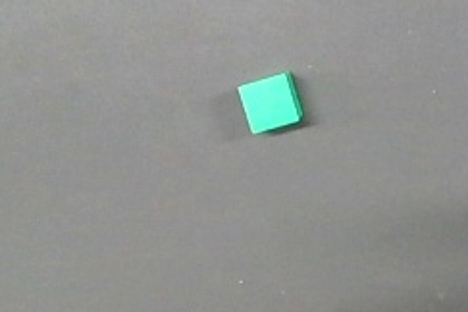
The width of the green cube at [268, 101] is 3.9cm.
